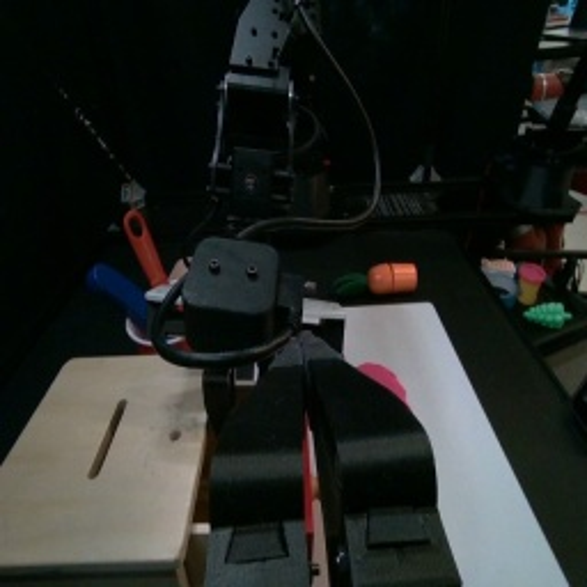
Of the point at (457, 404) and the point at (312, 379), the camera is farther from the point at (457, 404).
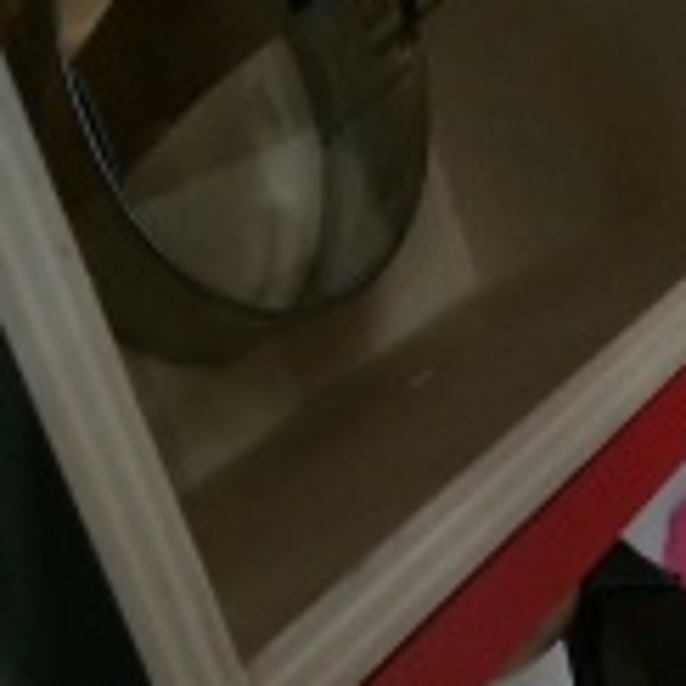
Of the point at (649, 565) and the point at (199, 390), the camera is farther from the point at (199, 390).
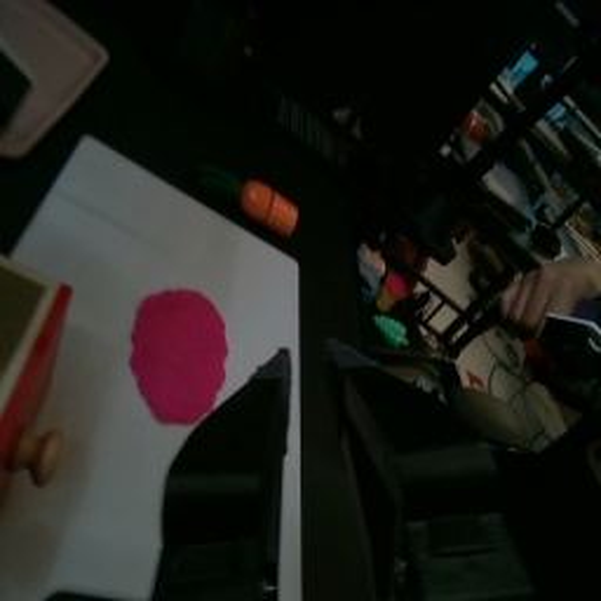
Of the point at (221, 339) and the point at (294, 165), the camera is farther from the point at (294, 165).
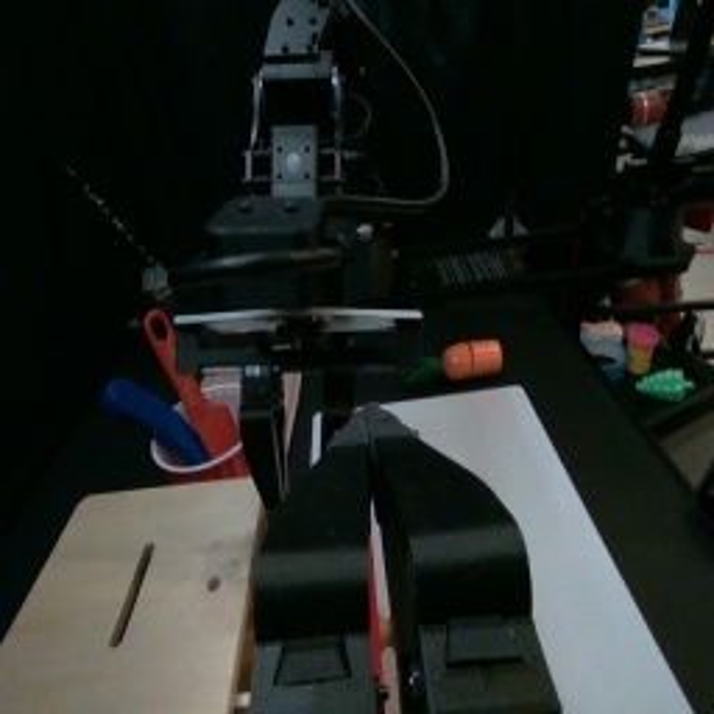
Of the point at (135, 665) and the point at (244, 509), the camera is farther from the point at (244, 509).
